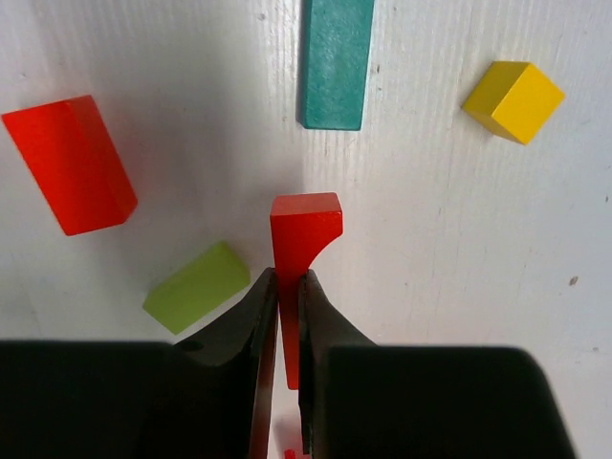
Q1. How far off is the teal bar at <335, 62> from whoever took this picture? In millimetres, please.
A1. About 150 millimetres.

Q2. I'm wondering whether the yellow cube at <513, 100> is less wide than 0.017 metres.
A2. Nope.

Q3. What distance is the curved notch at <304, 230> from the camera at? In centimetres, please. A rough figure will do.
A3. It's 13 centimetres away.

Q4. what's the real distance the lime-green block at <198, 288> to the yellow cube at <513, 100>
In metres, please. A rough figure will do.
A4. I'd say 0.17 metres.

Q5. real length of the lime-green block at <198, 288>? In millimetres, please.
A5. I'd put the lime-green block at <198, 288> at 53 millimetres.

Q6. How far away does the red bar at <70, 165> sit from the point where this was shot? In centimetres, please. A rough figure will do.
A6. Estimated at 14 centimetres.

